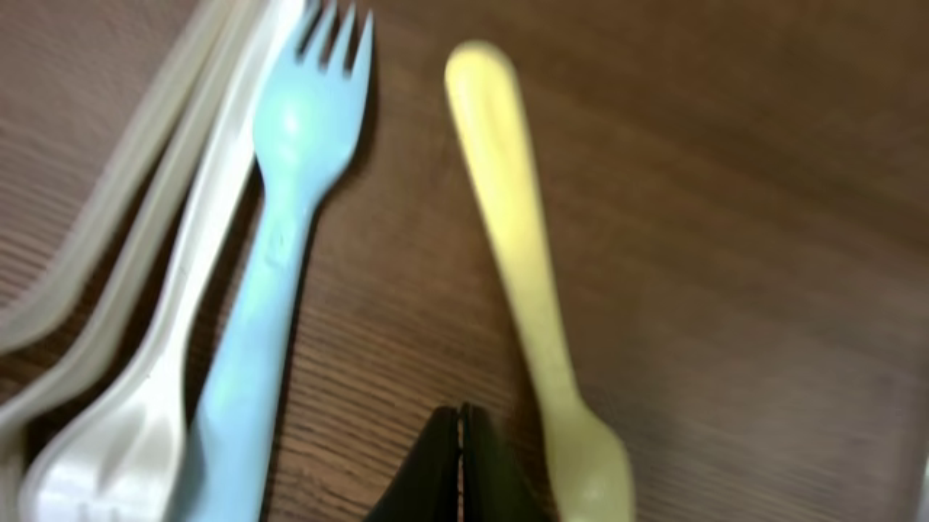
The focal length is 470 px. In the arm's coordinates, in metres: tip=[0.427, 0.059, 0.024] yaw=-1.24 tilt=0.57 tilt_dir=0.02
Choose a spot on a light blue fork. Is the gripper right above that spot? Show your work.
Light blue fork: at (311, 103)
Spot straight below the gripper: (436, 395)
Gap right in the picture: about -0.034 m
Gap up in the picture: about 0.076 m
Picture right, in the arm's axes = (cos(yaw), sin(yaw)) = (cos(-1.24), sin(-1.24)) = (0.325, -0.946)
Picture up, in the arm's axes = (-sin(yaw), cos(yaw)) = (0.946, 0.325)
Move = gap right * picture right + gap up * picture up = -0.034 * (0.325, -0.946) + 0.076 * (0.946, 0.325) = (0.061, 0.057) m
Goal = tip + move = (0.427, 0.059) + (0.061, 0.057) = (0.488, 0.116) m
Distance to move = sqrt(0.061^2 + 0.057^2) = 0.083 m
Lined up (within 0.02 m)? 0.083 >= 0.02, so no
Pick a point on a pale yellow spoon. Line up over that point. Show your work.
Pale yellow spoon: at (585, 451)
Spot straight below the gripper: (436, 395)
Gap right in the picture: about 0.042 m
Gap up in the picture: about -0.016 m
Picture right, in the arm's axes = (cos(yaw), sin(yaw)) = (cos(-1.24), sin(-1.24)) = (0.325, -0.946)
Picture up, in the arm's axes = (-sin(yaw), cos(yaw)) = (0.946, 0.325)
Move = gap right * picture right + gap up * picture up = 0.042 * (0.325, -0.946) + (-0.016) * (0.946, 0.325) = (-0.001, -0.045) m
Goal = tip + move = (0.427, 0.059) + (-0.001, -0.045) = (0.426, 0.014) m
Distance to move = sqrt((-0.001)^2 + (-0.045)^2) = 0.045 m
Lined up to begin with (within 0.02 m)? 0.045 >= 0.02, so no
